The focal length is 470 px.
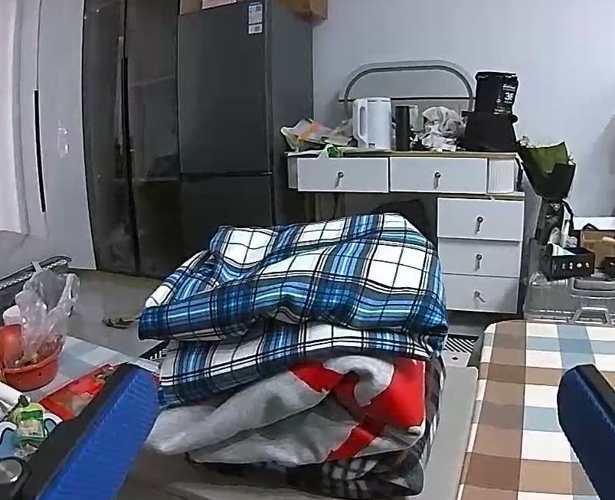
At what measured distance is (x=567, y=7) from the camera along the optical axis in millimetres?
1698

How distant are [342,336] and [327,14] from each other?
2239 millimetres

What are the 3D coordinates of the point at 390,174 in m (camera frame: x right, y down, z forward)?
(0.315, -0.287, 1.771)

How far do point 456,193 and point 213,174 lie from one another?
40.96 inches

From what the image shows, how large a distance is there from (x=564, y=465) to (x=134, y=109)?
2341 millimetres

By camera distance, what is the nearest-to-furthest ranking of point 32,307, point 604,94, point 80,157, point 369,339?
point 369,339, point 32,307, point 604,94, point 80,157

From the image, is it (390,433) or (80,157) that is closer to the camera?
(390,433)

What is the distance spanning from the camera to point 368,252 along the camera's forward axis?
0.352m

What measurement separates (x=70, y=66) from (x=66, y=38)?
0.633ft

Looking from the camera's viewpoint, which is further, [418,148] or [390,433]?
[418,148]

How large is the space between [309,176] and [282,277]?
1585mm

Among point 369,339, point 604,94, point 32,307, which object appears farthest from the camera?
point 604,94

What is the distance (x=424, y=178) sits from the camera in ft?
5.695

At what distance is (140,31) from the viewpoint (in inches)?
83.59

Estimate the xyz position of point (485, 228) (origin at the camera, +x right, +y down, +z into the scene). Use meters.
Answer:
(0.672, -0.080, 1.702)

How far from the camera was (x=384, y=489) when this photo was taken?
0.354 metres

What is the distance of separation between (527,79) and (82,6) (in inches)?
94.61

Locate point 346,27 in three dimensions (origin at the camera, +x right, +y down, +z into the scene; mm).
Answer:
(177, -1105, 2153)

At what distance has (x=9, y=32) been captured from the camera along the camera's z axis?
93.12 inches

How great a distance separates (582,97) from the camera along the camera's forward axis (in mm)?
1774

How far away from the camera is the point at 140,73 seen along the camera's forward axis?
216.9cm

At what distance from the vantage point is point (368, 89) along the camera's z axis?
2151 mm

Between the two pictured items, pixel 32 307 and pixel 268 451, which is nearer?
pixel 268 451
